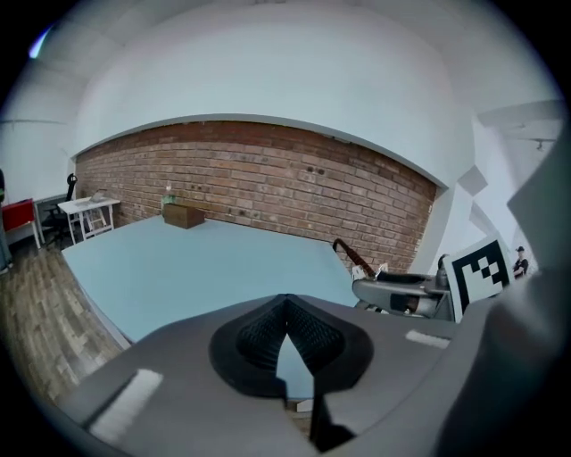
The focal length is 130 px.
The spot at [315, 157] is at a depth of 0.747 metres.
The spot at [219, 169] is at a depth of 0.778 metres.
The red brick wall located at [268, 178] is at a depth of 0.790 metres.
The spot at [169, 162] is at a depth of 0.760 metres.
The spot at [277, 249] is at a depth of 0.645 metres.
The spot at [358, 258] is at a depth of 0.514 metres.
